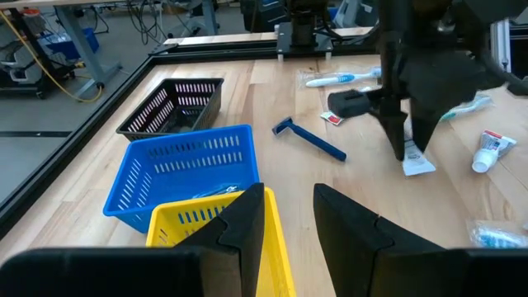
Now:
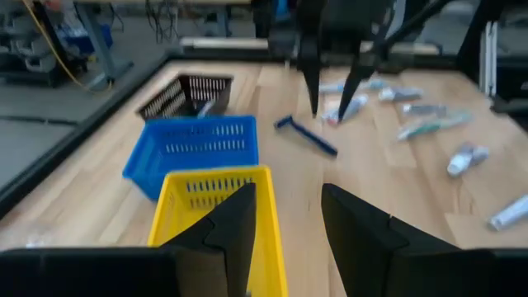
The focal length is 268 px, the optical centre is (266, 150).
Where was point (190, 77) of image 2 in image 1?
[176, 83]
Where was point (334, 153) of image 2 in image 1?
[342, 156]
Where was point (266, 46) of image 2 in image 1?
[255, 40]
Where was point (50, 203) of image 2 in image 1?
[28, 245]
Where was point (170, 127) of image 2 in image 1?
[156, 145]
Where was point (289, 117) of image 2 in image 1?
[289, 119]
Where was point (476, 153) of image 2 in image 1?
[502, 144]
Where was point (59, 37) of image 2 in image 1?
[42, 45]
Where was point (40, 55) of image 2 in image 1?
[24, 66]
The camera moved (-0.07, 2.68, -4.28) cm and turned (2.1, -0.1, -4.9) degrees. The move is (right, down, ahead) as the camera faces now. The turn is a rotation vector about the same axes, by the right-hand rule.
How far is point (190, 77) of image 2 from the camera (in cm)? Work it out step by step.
Same point in image 1: (176, 83)
Lens distortion: small
Without the rotation = (176, 83) rotated by (-2.1, 0.1, 4.9) degrees = (183, 86)
Disparity in y = 86 − 77 = 9 px, too small to triangulate
Estimated depth ≈ 51.0 cm
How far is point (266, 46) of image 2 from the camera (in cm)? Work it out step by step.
Same point in image 1: (255, 40)
Lens distortion: small
Without the rotation = (255, 40) rotated by (-2.1, 0.1, 4.9) degrees = (265, 51)
Disparity in y = 51 − 46 = 5 px, too small to triangulate
Estimated depth ≈ 73.3 cm
